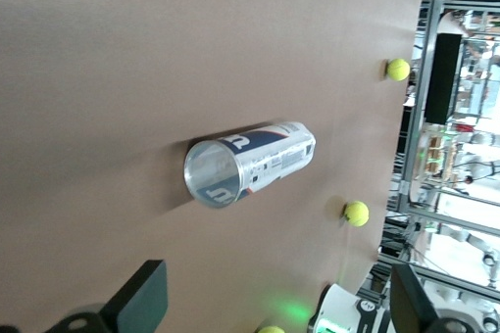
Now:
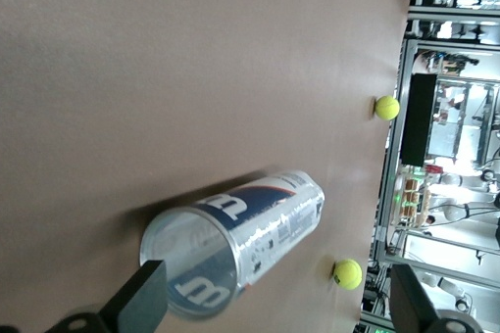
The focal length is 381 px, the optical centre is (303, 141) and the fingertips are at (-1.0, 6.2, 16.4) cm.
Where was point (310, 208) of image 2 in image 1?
[299, 147]
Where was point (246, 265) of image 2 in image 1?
[246, 177]
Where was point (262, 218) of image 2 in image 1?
[259, 150]
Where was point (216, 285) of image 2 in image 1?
[232, 193]
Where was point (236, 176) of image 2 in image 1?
[249, 125]
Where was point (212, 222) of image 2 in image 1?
[226, 150]
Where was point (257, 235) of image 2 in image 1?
[255, 159]
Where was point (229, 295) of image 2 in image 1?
[236, 195]
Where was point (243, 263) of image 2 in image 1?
[244, 175]
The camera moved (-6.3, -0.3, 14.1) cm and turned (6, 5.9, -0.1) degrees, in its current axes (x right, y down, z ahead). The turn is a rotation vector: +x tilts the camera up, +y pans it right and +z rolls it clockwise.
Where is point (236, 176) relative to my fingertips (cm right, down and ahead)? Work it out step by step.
Match in image 1: (249, 125)
Lens distortion: small
Corrected for the turn = (249, 125) rotated by (-6, -5.9, 0.1) degrees = (208, 165)
Shift in x = 208 − 236 = -28 px
Pixels from centre = 208 − 303 = -95 px
Depth = (focal length × move right − pixels from centre × move ahead) / shift = (381 × (-6.3) − (-95) × 14.1) / (-28) = (-2400.3 − (-1339.5)) / (-28) = -1060.8 / (-28) = 37.9 cm
Right of the camera = (x − centre x) × depth / focal length = (236 − 303) × 37.9 / 381 = -6.7 cm
Down from the camera = (y − centre y) × depth / focal length = (176 − 141) × 37.9 / 381 = 3.5 cm
Offset = (right, down, depth) − fingertips = (-6.7, 3.5, 37.9) − (-1.0, 6.2, 16.4) = (-5.7, -2.7, 21.5) cm
Would the fingertips close on that exact spot? no
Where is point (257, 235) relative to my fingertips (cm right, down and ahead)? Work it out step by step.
Match in image 1: (255, 159)
Lens distortion: small
Corrected for the turn = (255, 159) rotated by (-6, -5.9, 0.1) degrees = (214, 200)
Shift in x = 214 − 257 = -43 px
Pixels from centre = 214 − 303 = -89 px
Depth = (focal length × move right − pixels from centre × move ahead) / shift = (381 × (-6.3) − (-89) × 14.1) / (-43) = (-2400.3 − (-1254.9)) / (-43) = -1145.4 / (-43) = 26.6 cm
Right of the camera = (x − centre x) × depth / focal length = (257 − 303) × 26.6 / 381 = -3.2 cm
Down from the camera = (y − centre y) × depth / focal length = (235 − 141) × 26.6 / 381 = 6.6 cm
Offset = (right, down, depth) − fingertips = (-3.2, 6.6, 26.6) − (-1.0, 6.2, 16.4) = (-2.2, 0.4, 10.2) cm
Would the fingertips close on that exact spot? no
